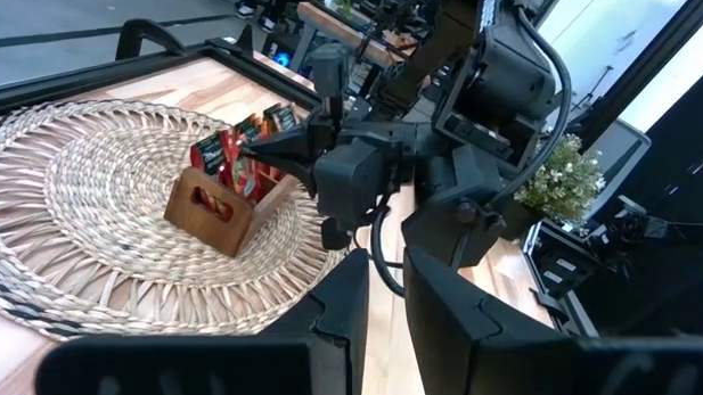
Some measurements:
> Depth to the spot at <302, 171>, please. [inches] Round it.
13
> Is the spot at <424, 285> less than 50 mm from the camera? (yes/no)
no
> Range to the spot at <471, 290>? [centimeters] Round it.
8
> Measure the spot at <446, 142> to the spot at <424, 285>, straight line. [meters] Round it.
0.22
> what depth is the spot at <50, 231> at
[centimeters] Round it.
29
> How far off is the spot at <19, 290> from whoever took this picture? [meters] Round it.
0.25
